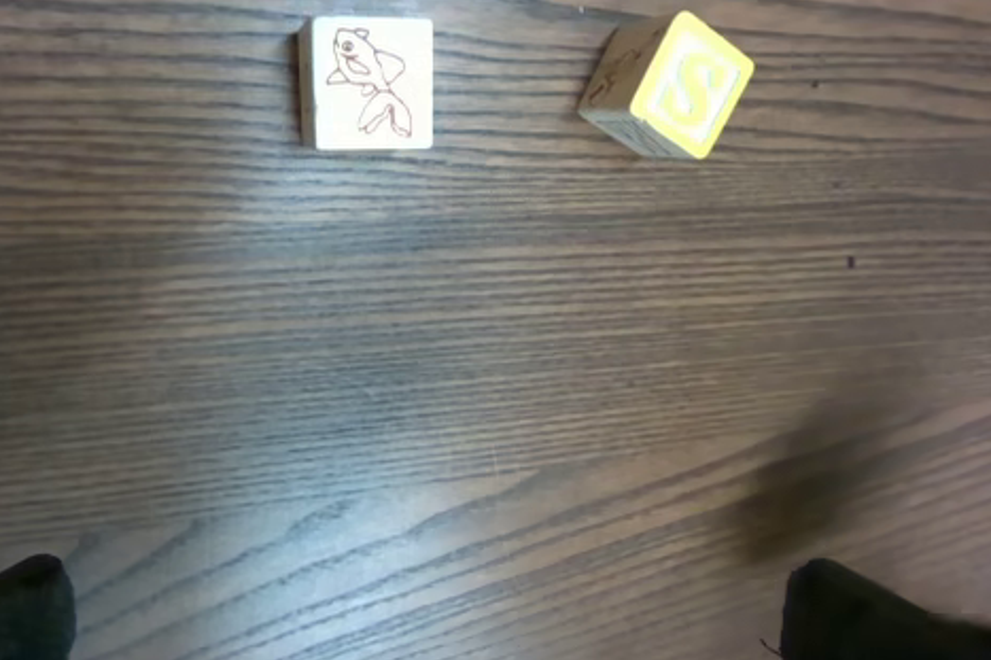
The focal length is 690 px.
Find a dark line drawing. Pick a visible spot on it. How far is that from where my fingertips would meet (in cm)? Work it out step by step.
Where the fingertips would meet: pixel (414, 595), depth: about 9.5 cm
Dark line drawing: pixel (368, 71), depth: about 16.4 cm
Forward = object depth - fingertip depth = 16.4 - 9.5 = 6.9 cm
Right of the fingertips: about -1.2 cm
Down from the fingertips: about -10.0 cm
Straight-line distance = sqrt(forward^2 + right^2 + down^2) = sqrt(6.9^2 + (-1.2)^2 + (-10.0)^2) = 12.2 cm
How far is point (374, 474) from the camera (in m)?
0.23
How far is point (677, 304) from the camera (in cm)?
24.2
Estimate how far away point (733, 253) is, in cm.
24.2
